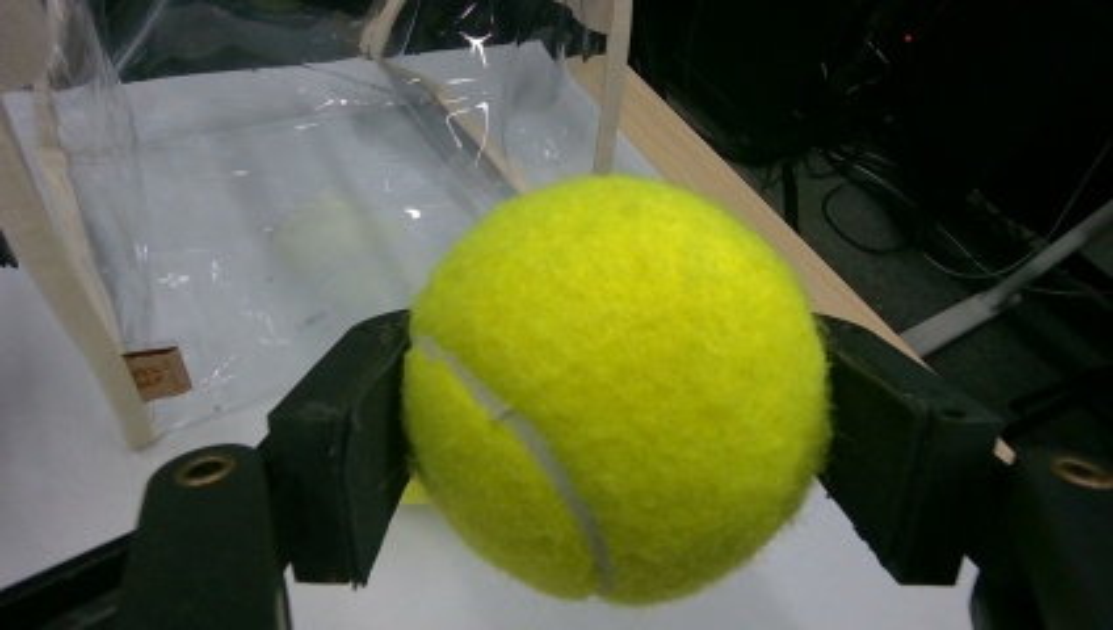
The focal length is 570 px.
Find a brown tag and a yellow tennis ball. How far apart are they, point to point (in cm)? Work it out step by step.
Brown tag: pixel (156, 366), depth ≈ 22.1 cm
Yellow tennis ball: pixel (615, 387), depth ≈ 6.8 cm
Gap in the image plane ≈ 16.3 cm
Depth gap = 22.1 - 6.8 = 15.3 cm
Straight-line distance = √(gap in the image plane² + depth gap²) = √(16.3² + 15.3²) = 22.4 cm
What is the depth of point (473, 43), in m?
0.488
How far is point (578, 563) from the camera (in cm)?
7.3
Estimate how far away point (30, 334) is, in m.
0.266
